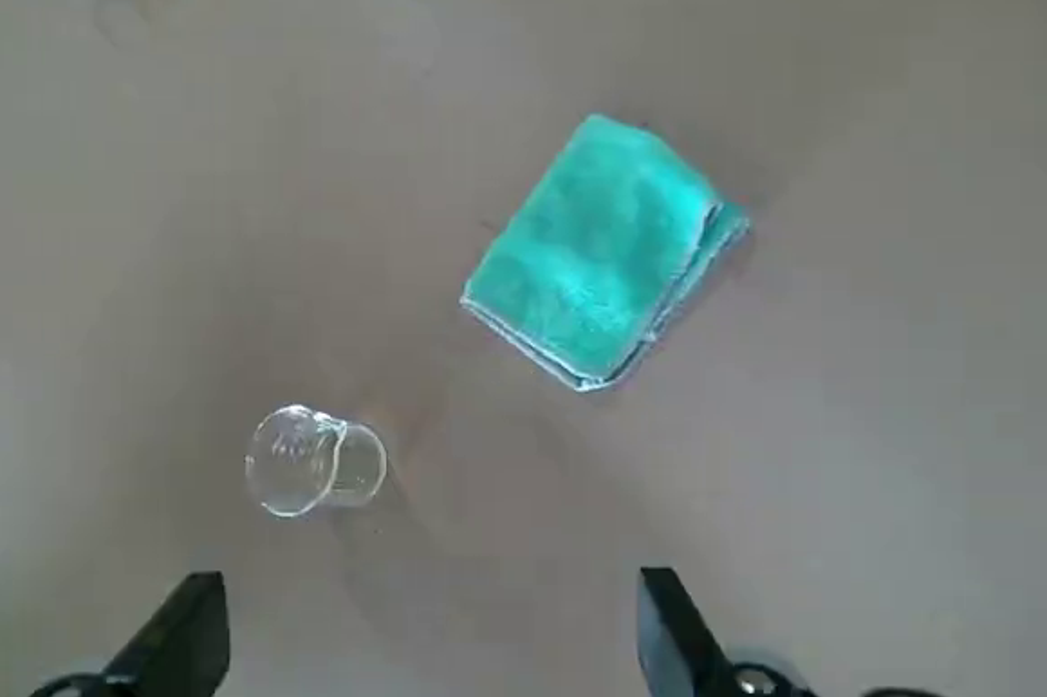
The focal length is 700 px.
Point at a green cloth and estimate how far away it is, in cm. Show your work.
Position in the image: (621, 230)
Edge pixels: (528, 353), (677, 158)
Size in pixels = √((677 − 528)² + (353 − 158)²) = 245 px
Physical size ≈ 14.4 cm
Distance = focal length × physical size / size in pixels = 700 × 14.4 / 245 = 41.1 cm
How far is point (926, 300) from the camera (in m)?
0.372
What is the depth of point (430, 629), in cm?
41.4
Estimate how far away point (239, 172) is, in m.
0.530
